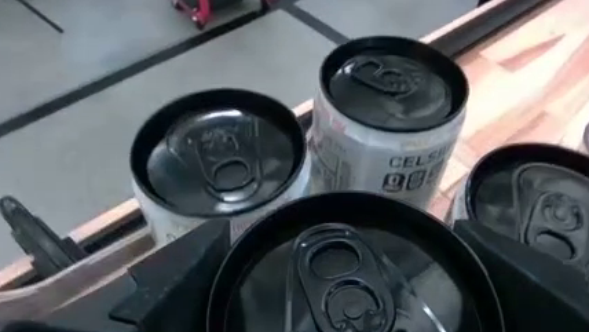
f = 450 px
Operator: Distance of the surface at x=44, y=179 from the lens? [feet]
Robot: 4.7ft
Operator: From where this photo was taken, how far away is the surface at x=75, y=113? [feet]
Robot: 5.4ft
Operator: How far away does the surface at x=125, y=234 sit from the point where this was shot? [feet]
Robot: 1.0ft
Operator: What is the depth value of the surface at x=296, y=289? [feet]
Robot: 0.3ft
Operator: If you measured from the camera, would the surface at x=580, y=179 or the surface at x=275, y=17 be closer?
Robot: the surface at x=580, y=179
